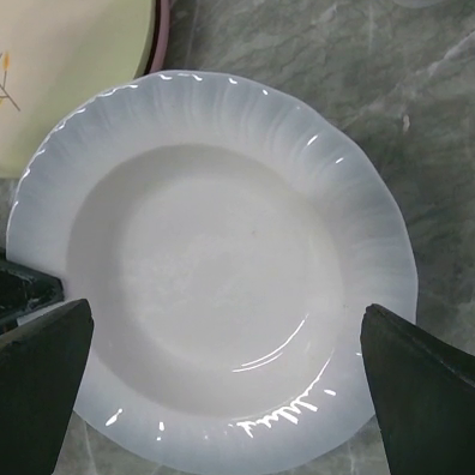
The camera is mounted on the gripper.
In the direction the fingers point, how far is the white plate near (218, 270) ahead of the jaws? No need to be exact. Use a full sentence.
The forward distance from the fingertips along the gripper's axis to the white plate near (218, 270) is 3 inches.
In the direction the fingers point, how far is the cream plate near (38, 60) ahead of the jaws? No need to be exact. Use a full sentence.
The forward distance from the fingertips along the gripper's axis to the cream plate near (38, 60) is 9 inches.
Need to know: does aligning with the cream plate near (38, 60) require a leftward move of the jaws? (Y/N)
Y
